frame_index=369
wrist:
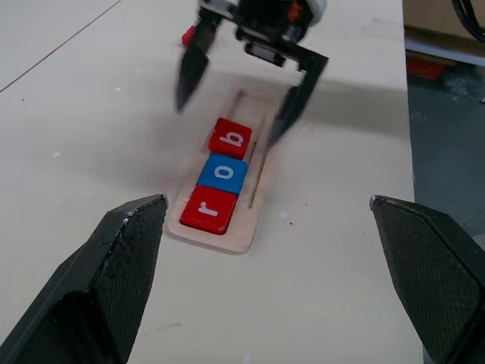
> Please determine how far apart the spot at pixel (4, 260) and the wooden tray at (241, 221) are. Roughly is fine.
Close to 14 cm.
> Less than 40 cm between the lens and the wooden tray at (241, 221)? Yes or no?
yes
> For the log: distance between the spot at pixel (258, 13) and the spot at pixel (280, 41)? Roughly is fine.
Best guess: 2 cm.
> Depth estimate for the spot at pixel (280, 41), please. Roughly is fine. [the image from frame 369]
I'd say 20 cm.
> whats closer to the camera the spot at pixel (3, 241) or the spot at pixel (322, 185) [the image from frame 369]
Should be the spot at pixel (3, 241).
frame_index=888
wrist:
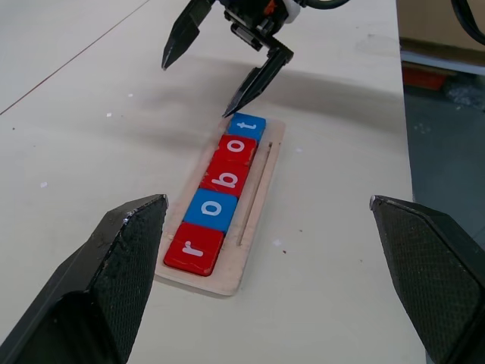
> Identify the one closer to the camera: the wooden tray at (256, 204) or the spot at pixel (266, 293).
Pretty sure it's the spot at pixel (266, 293).
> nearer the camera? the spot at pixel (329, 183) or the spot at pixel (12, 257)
Looks like the spot at pixel (12, 257).
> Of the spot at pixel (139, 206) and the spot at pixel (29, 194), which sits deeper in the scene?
The spot at pixel (29, 194), I'd say.
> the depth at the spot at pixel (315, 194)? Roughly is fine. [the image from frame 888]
The depth is 23 cm.
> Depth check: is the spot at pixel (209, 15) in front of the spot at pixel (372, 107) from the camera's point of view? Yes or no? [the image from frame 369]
yes
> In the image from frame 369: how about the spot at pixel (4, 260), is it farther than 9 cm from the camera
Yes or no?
yes
